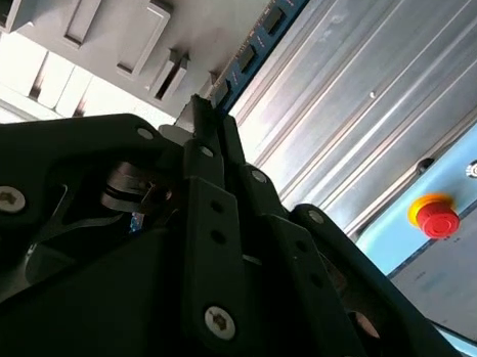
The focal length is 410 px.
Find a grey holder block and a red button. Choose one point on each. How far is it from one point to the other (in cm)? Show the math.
Grey holder block: pixel (6, 14), depth ≈ 28.0 cm
Red button: pixel (438, 220), depth ≈ 32.1 cm
Offset across the image ≈ 35.9 cm
Depth offset = 32.1 - 28.0 = 4.1 cm
Total distance = √(offset across the image² + depth offset²) = √(35.9² + 4.1²) = 36.1 cm
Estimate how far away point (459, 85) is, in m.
0.32
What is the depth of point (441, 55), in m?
0.31
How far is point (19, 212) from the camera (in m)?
0.07
